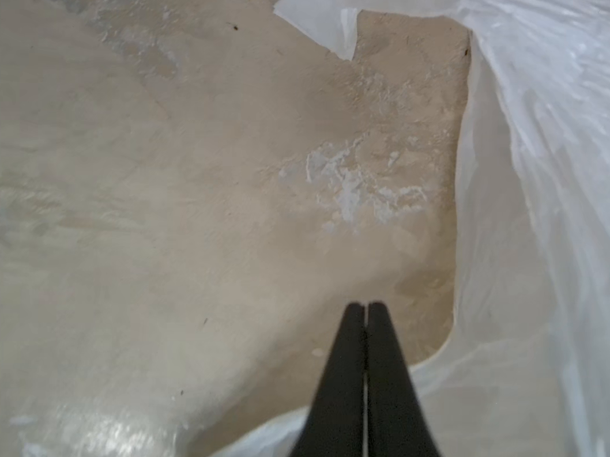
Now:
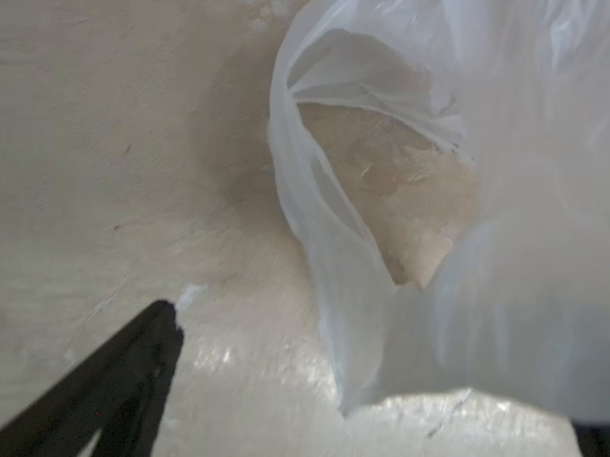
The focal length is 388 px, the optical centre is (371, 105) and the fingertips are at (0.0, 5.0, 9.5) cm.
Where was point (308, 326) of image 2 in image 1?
out of view
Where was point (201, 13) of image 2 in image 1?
[286, 210]
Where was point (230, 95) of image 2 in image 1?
[297, 283]
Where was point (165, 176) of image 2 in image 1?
[231, 349]
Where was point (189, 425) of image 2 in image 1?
out of view
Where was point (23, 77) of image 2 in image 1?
[130, 244]
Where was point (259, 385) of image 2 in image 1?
out of view
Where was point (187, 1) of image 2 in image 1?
[277, 198]
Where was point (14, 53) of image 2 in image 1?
[127, 222]
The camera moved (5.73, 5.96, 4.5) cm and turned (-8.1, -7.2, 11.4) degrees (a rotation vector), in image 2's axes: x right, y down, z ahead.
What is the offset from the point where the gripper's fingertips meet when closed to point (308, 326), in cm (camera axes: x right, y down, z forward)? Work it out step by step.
Same point in image 1: out of view, so can't triangulate
Estimated depth ≈ 14.8 cm
Right of the camera ≈ -2.4 cm
Down from the camera ≈ 7.9 cm
From the fingertips = (right, down, depth) - fingertips = (-2.4, 7.9, 14.8) - (0.0, 5.0, 9.5) = (-2.4, 2.9, 5.3) cm
Between the fingers? no
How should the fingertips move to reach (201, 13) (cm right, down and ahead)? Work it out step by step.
Same point in image 1: (286, 210)
Lens distortion: small
With the camera's turn undone = (286, 210) rotated by (8.1, 7.2, -11.4) degrees = (353, 161)
Parallax in x = 353 - 201 = 152 px
Pixels from centre = 353 - 371 = -18 px
Depth = (focal length * move right - pixels from centre * move ahead) / parallax = (388 * 5.73 - (-18) * 4.5) / 152 = (2223.24 - (-81)) / 152 = 2304.24 / 152 = 15.2 cm
Right of the camera ≈ -6.6 cm
Down from the camera ≈ -3.4 cm
From the fingertips = (right, down, depth) - fingertips = (-6.6, -3.4, 15.2) - (0.0, 5.0, 9.5) = (-6.6, -8.4, 5.7) cm
Between the fingers? no
